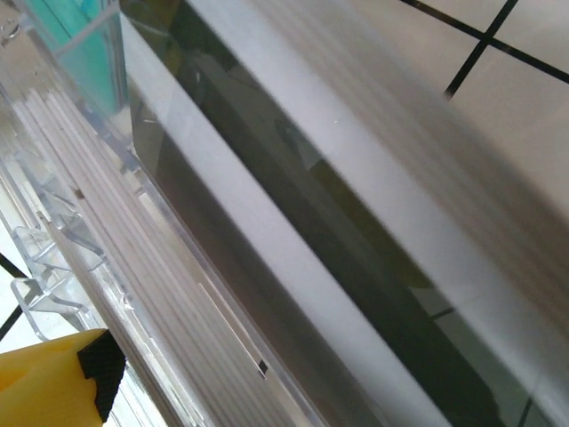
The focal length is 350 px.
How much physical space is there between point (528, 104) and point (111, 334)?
0.567ft

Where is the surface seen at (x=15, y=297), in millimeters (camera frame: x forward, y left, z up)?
(154, 119, -35)

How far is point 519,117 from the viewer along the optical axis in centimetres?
14.2

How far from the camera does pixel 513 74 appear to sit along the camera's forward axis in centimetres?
14.5

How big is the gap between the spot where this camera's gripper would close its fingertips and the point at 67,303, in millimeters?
109

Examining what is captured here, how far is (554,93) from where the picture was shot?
14.2 centimetres

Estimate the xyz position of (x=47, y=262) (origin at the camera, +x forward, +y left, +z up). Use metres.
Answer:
(0.151, 0.103, -0.020)

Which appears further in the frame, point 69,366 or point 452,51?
point 452,51

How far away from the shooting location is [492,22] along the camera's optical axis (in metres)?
0.15

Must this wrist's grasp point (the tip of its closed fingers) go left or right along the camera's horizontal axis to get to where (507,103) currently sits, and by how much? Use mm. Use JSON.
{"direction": "right", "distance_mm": 90}

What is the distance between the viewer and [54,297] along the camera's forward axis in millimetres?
148

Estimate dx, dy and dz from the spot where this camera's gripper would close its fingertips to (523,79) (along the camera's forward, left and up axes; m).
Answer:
(0.051, -0.097, 0.092)

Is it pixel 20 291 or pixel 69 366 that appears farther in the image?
pixel 20 291

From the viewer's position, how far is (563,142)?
5.44 inches

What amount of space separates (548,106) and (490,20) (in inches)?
1.78

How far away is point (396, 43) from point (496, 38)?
42 mm

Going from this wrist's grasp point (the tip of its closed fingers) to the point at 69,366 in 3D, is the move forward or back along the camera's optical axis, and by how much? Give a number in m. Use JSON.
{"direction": "back", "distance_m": 0.020}

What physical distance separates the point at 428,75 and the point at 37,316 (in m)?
0.20

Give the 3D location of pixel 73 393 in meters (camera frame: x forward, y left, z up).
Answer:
(0.074, 0.045, -0.038)

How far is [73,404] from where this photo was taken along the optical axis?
7.4 cm

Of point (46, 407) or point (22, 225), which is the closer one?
point (46, 407)

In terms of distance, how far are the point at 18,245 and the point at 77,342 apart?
10.1 cm

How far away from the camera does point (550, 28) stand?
5.78 inches

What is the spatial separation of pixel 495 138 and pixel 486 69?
31 millimetres

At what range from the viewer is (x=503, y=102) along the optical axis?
14.4cm
